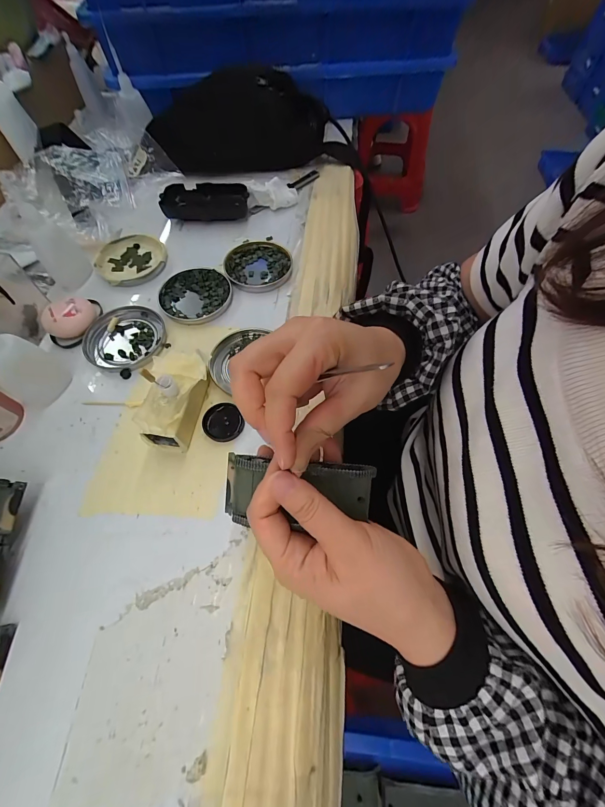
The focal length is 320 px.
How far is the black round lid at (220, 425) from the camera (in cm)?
28.7
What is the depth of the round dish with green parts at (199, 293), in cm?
35.8
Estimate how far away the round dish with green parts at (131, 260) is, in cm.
38.7
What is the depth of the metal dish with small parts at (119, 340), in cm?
33.1
